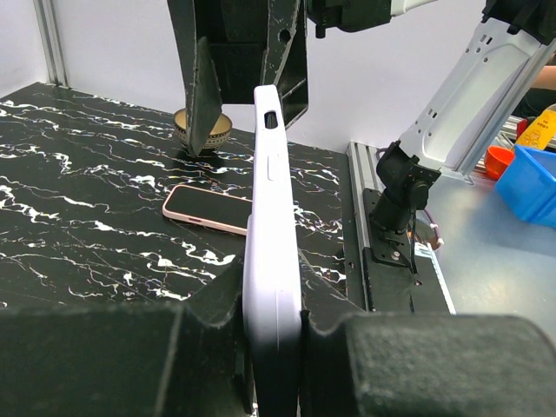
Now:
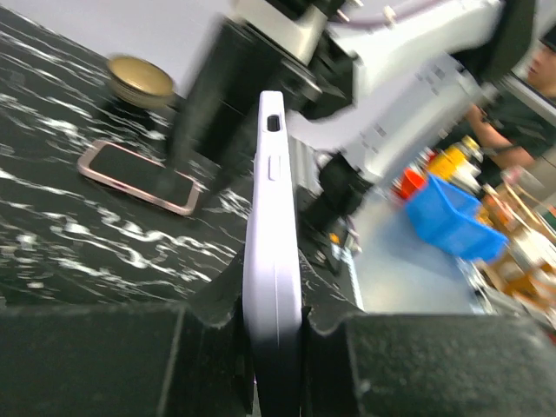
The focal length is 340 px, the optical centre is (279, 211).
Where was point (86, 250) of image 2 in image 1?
[173, 280]
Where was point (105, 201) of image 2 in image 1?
[185, 236]
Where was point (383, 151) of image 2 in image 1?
[438, 132]
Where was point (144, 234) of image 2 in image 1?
[220, 258]
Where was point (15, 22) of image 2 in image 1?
[106, 106]
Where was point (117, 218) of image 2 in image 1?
[196, 248]
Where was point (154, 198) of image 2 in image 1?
[224, 226]
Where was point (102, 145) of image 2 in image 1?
[174, 188]
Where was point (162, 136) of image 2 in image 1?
[226, 169]
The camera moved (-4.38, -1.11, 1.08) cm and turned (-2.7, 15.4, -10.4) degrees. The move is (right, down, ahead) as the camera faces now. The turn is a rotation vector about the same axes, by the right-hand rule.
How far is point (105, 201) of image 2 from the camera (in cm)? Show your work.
Same point in image 1: (185, 236)
Lens distortion: small
Without the rotation = (185, 236) rotated by (2.7, -15.4, 10.4) degrees = (75, 194)
Shift in x = 75 - 105 = -30 px
Pixels from centre = 75 - 279 = -204 px
Depth = (focal length * move right - pixels from centre * move ahead) / shift = (340 * (-4.38) - (-204) * 1.08) / (-30) = (-1489.2 - (-220.32)) / (-30) = -1268.88 / (-30) = 42.3 cm
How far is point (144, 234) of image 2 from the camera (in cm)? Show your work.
Same point in image 1: (220, 258)
Lens distortion: small
Without the rotation = (220, 258) rotated by (2.7, -15.4, 10.4) degrees = (113, 224)
Shift in x = 113 - 144 = -31 px
Pixels from centre = 113 - 279 = -166 px
Depth = (focal length * move right - pixels from centre * move ahead) / shift = (340 * (-4.38) - (-166) * 1.08) / (-31) = (-1489.2 - (-179.28)) / (-31) = -1309.92 / (-31) = 42.3 cm
